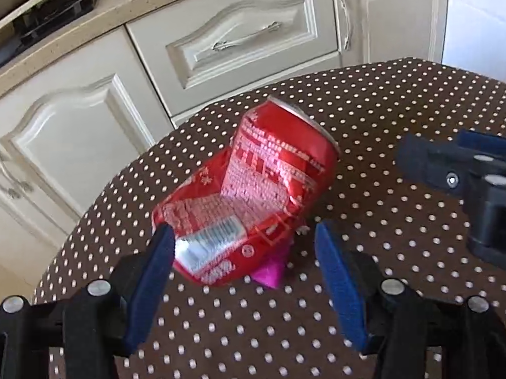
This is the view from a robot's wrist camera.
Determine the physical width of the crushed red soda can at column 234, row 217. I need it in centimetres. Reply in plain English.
The width of the crushed red soda can at column 234, row 217 is 10.1cm.
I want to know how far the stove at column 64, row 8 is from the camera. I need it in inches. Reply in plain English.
The range from the camera to the stove at column 64, row 8 is 24.6in.
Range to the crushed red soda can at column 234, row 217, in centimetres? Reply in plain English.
Along the camera's viewing axis, the crushed red soda can at column 234, row 217 is 14.8cm out.
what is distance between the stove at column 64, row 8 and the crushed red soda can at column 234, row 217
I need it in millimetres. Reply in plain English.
The 3D distance between the stove at column 64, row 8 and the crushed red soda can at column 234, row 217 comes to 766mm.
